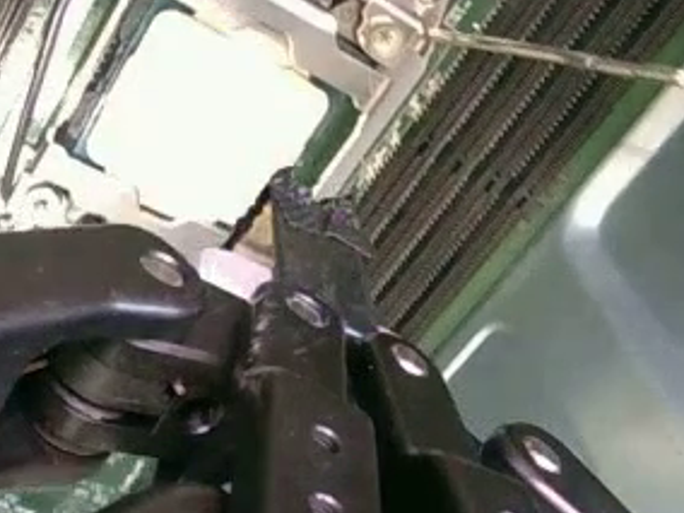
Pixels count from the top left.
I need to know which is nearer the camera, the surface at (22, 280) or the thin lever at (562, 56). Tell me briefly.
The closer one is the surface at (22, 280).

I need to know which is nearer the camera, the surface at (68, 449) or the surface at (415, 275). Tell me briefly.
The closer one is the surface at (68, 449).

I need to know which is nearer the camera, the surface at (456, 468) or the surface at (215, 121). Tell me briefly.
The closer one is the surface at (456, 468).

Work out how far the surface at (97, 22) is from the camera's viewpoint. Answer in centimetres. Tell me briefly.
I'd estimate 19.6cm.

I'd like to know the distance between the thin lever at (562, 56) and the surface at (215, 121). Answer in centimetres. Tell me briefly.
My estimate is 7.9cm.

